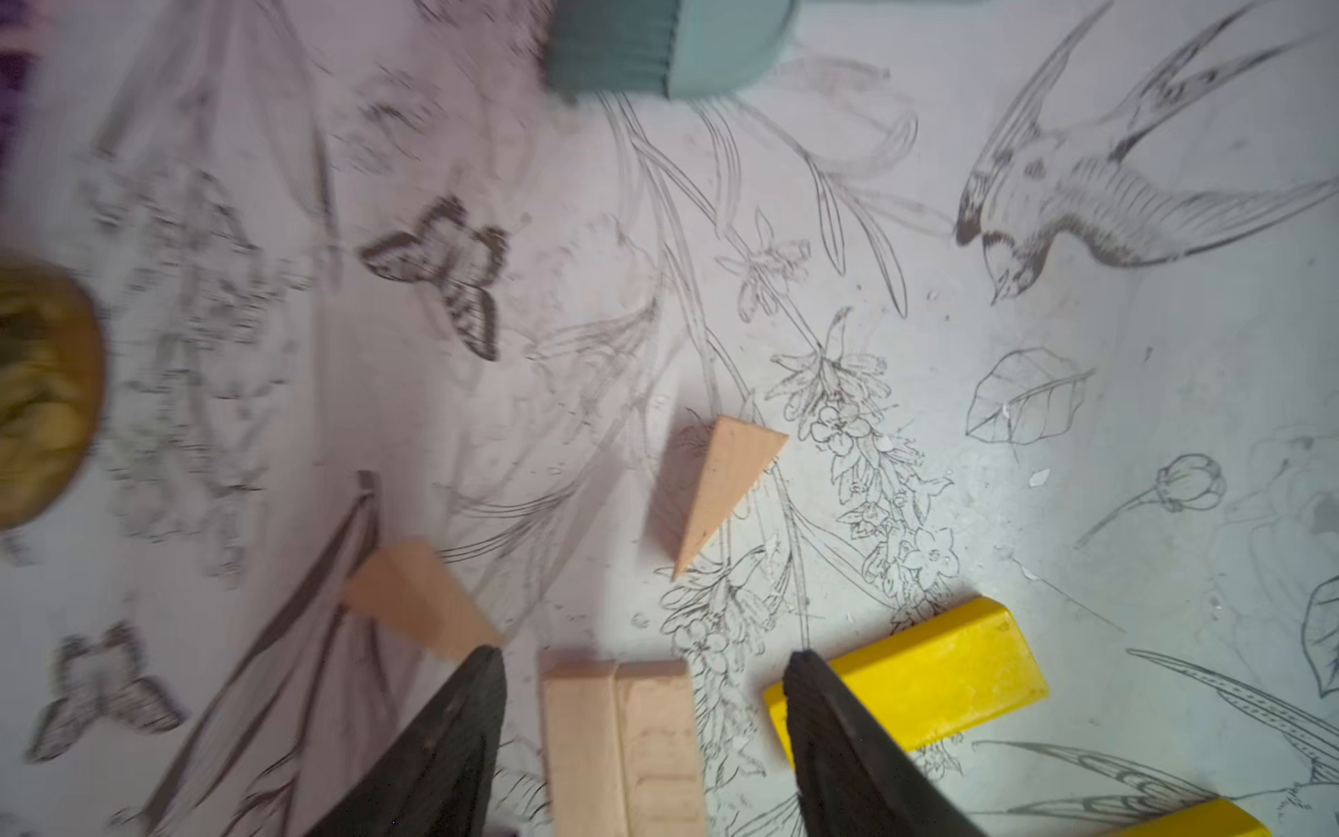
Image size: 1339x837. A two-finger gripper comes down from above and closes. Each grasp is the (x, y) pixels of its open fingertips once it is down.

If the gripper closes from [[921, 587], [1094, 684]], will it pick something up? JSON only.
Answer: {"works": false, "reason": "slips"}

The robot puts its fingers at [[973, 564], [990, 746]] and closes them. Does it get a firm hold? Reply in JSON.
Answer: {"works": true}

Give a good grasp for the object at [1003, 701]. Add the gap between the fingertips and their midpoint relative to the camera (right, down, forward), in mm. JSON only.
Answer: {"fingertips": [[899, 594], [971, 746]], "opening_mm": 54, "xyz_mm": [108, 90, 176]}

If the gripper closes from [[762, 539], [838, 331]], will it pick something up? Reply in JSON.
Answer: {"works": false, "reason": "slips"}

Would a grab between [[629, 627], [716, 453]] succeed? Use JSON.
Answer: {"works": false, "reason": "finger_hits_object"}

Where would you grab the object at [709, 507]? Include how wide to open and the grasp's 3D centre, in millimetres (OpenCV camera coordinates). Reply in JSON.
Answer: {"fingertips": [[673, 451], [754, 525]], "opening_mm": 42, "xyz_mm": [26, 29, 191]}

